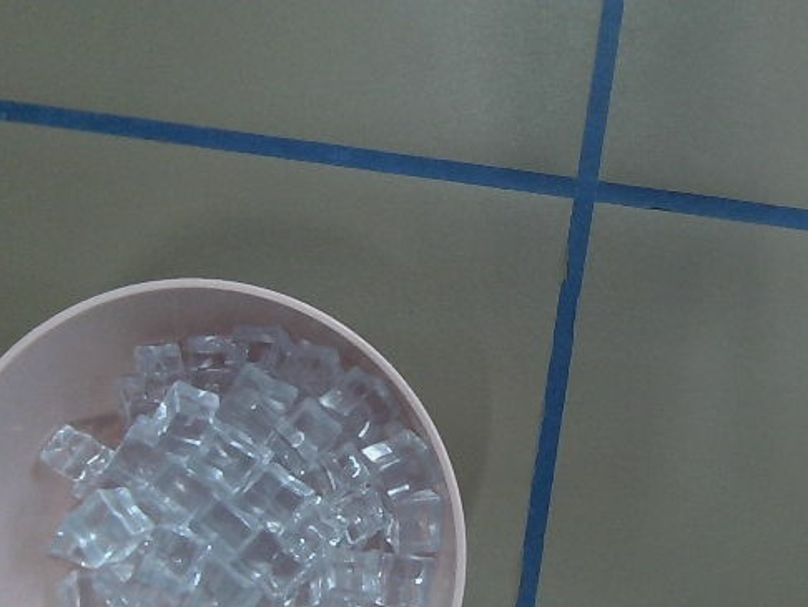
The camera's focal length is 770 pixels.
Does the ice near (x=102, y=531) measure less than 1.7 cm from side to side? No
distance from camera to the ice near (x=102, y=531)? Approx. 31.9 cm
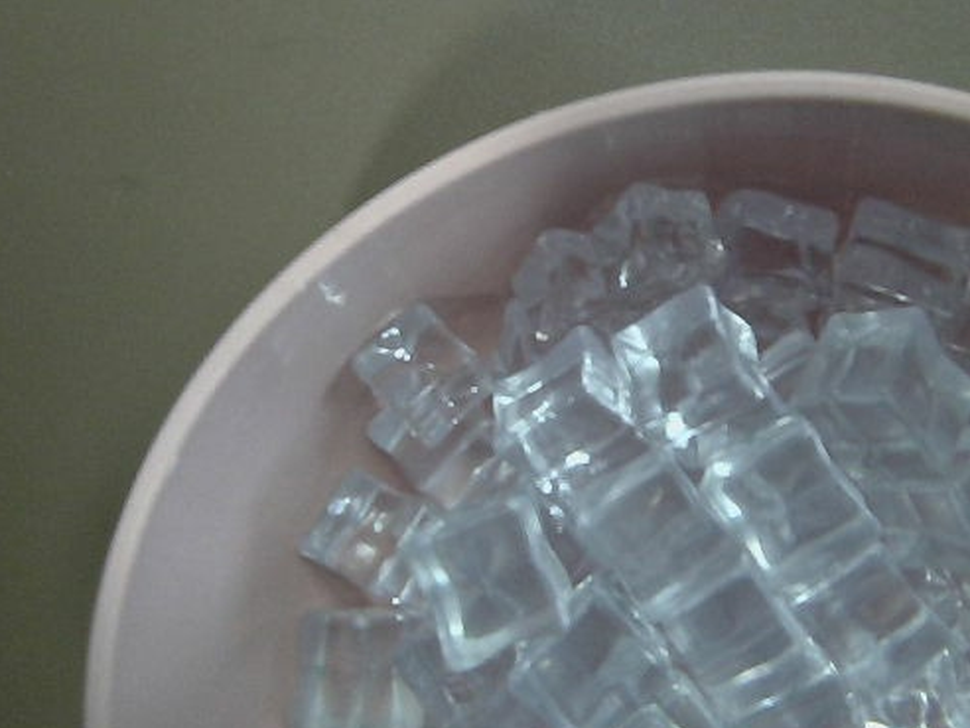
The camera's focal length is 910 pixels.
distance from camera to the ice near (x=489, y=575)? Approx. 16.7 cm
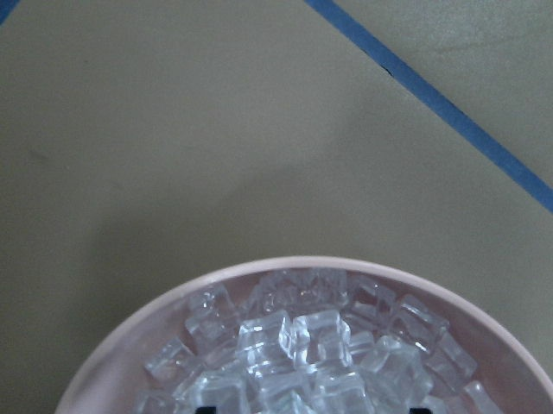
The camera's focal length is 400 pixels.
distance from camera to the ice near (x=321, y=331)? Approx. 18.2 cm
